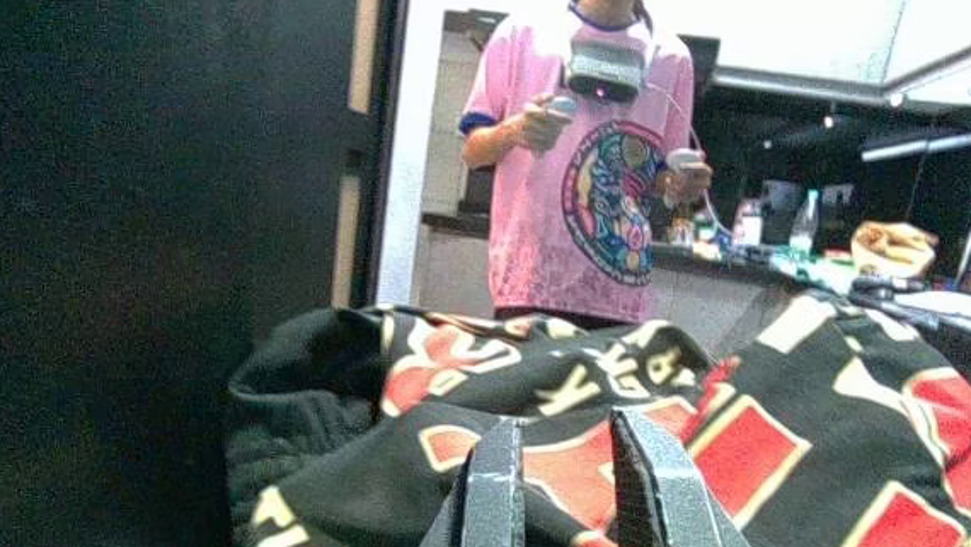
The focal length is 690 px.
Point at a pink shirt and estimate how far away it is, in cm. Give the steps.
Location: (571, 207)
Edges: (540, 306), (595, 25)
Span in the image = sqrt((595 - 540)^2 + (306 - 25)^2) = 286 px
Actual span ≈ 52.1 cm
Depth = focal length * actual span / span in the image = 690 * 52.1 / 286 = 125.7 cm
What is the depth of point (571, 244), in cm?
128.3
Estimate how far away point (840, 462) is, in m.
0.158
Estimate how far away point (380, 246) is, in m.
1.028
